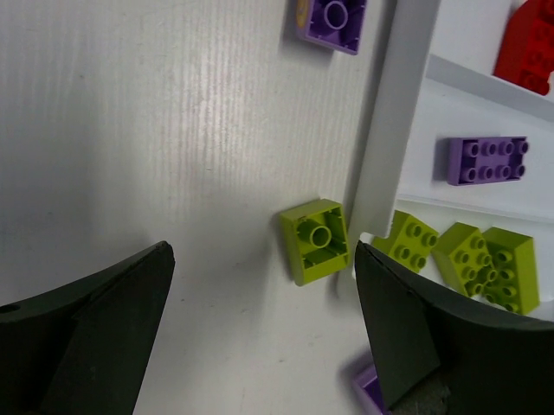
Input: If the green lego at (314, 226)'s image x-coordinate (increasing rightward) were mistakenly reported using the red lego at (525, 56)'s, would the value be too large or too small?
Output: too large
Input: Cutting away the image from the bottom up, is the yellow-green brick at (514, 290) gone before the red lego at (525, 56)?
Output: yes
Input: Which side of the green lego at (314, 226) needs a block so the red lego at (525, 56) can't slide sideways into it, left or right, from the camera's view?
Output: right
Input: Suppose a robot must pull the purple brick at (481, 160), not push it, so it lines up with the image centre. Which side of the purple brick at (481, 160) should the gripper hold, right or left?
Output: left
